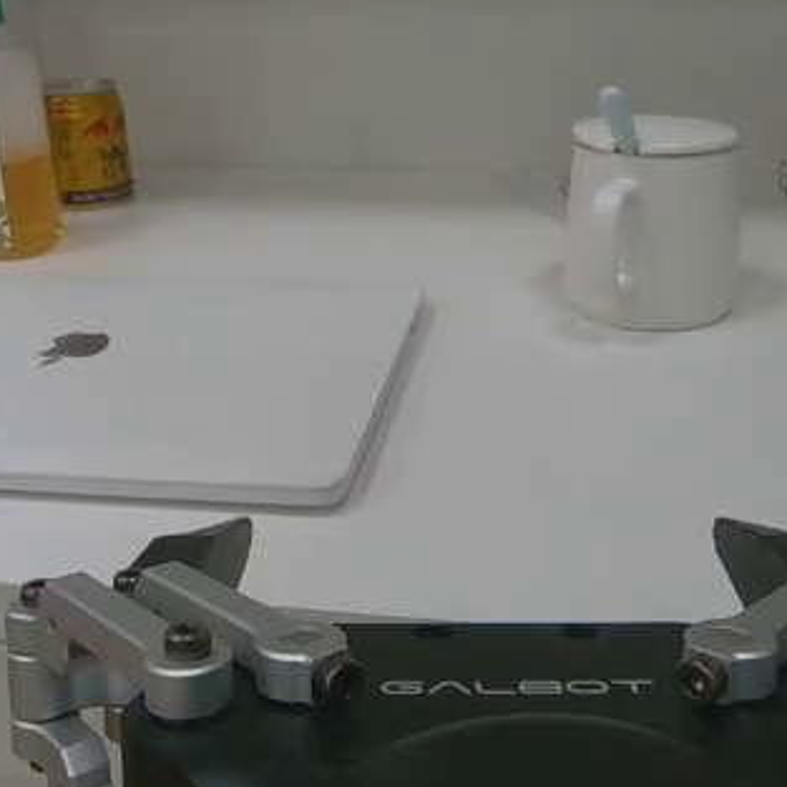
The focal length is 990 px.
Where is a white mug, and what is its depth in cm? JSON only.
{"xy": [649, 265], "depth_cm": 48.9}
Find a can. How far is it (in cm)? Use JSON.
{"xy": [81, 106], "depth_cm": 71.1}
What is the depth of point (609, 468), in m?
0.379
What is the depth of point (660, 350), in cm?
48.1
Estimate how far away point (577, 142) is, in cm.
50.5
